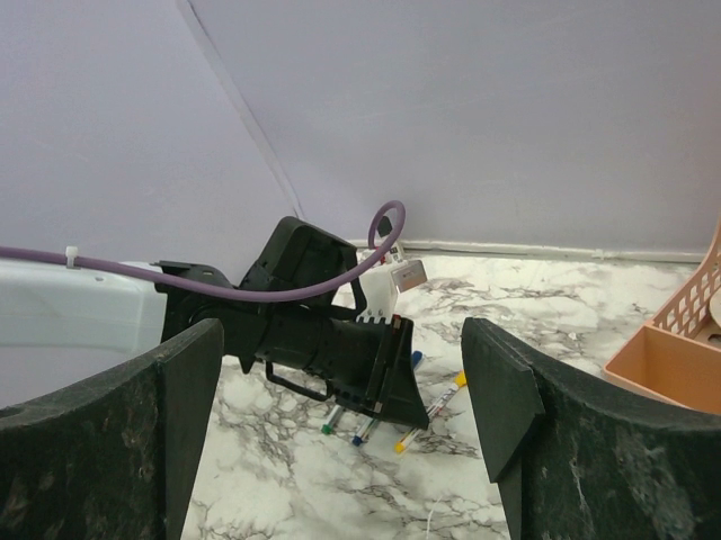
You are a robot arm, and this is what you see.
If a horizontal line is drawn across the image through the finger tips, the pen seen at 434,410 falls below it.
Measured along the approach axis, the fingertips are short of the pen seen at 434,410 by 11.0 centimetres.
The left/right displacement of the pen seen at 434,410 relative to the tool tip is 8.7 centimetres to the right.
